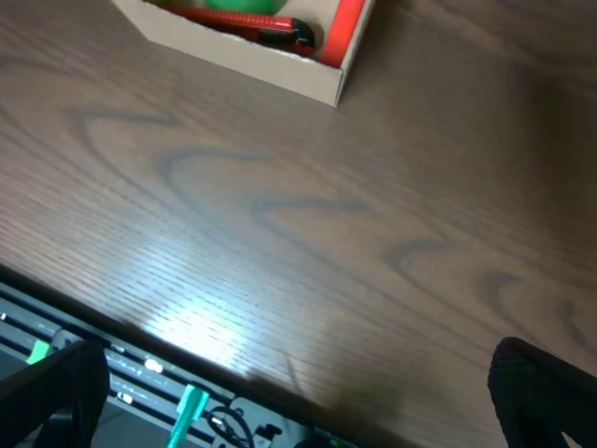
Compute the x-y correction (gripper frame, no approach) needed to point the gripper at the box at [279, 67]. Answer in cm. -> left: 1.5 cm, then up: 5.0 cm
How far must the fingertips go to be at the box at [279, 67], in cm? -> 27.1 cm
